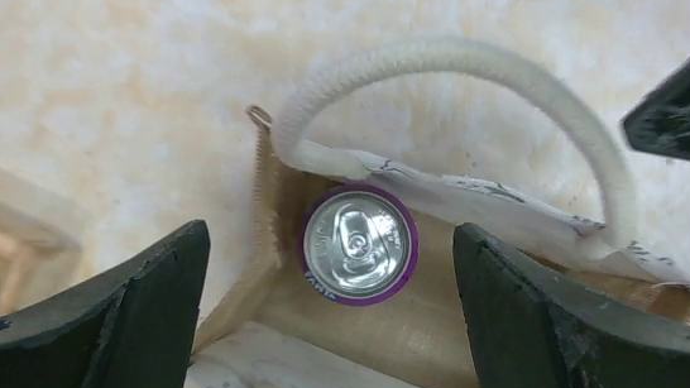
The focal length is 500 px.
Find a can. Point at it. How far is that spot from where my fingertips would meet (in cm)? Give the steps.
Where the fingertips would meet: pixel (331, 236), depth ~ 14.9 cm
Can: pixel (360, 234), depth ~ 24.9 cm
Forward = object depth - fingertip depth = 24.9 - 14.9 = 10.0 cm
Right of the fingertips ~ 1.5 cm
Down from the fingertips ~ 1.2 cm
Total distance = sqrt(forward**2 + right**2 + down**2) = sqrt(10.0**2 + 1.5**2 + 1.2**2) = 10.2 cm
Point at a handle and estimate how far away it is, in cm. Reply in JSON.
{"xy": [444, 54], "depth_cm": 13.4}
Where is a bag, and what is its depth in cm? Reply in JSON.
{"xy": [382, 368], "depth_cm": 34.9}
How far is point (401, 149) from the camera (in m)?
0.373
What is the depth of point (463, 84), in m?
0.378
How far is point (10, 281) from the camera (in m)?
0.323
